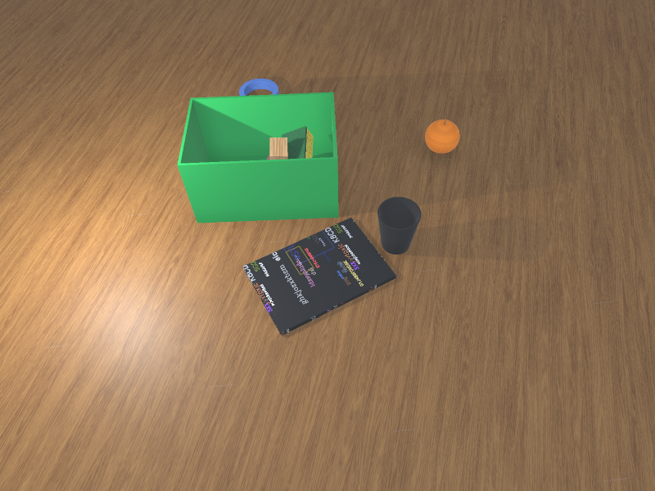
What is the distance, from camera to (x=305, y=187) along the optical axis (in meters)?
1.05

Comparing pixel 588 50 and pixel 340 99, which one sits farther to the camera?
pixel 588 50

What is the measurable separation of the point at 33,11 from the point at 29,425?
4.491ft

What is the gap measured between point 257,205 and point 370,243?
9.60 inches

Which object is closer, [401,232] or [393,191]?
[401,232]

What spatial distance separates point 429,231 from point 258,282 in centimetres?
36.7

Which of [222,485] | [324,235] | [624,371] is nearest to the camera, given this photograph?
[222,485]

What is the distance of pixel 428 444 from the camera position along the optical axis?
0.84 meters

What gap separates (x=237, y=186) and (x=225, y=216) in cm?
9.8

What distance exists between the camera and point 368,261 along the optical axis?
1.04 m

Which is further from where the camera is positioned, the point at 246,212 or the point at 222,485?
the point at 246,212

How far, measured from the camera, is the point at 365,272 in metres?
1.03

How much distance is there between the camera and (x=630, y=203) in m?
1.13

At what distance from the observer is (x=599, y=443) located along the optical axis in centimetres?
83.2

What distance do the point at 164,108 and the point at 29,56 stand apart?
0.50m

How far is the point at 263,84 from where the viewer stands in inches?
54.44

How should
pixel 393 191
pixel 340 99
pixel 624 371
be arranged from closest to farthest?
pixel 624 371, pixel 393 191, pixel 340 99

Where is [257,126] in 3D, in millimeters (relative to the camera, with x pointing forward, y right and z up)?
(1168, -155, 263)

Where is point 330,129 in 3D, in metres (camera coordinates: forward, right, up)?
(1.182, 0.006, 0.259)

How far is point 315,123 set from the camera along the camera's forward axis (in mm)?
1165

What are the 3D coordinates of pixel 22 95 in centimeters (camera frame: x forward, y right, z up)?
(140.4, -81.0, 39.9)

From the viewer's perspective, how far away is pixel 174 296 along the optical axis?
101.5 cm

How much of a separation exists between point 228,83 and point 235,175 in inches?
19.98
